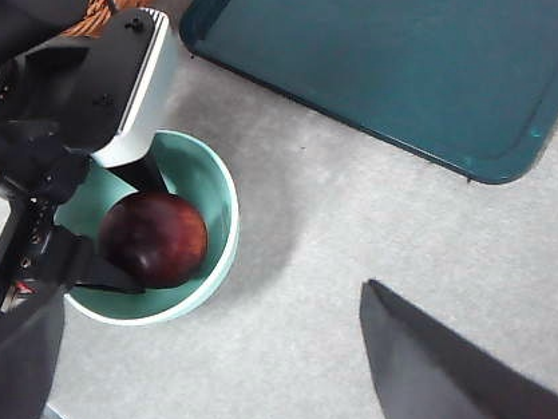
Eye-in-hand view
[request] Pulling the teal bowl near (194,172) toward the side edge of the photo it's farthest from: right or left?
[reply] right
[request] To spot the red apple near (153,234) near the end of an edge-to-edge sweep of the photo, should the sweep begin at the right or left edge?
[reply] right
[request] To slide the teal bowl near (194,172) away from the centre of the photo, which side of it should I push, left or right?
[reply] right
[request] If you covered the left half of this photo with your hand, would most of the dark tray near (444,43) still be visible?
[reply] yes
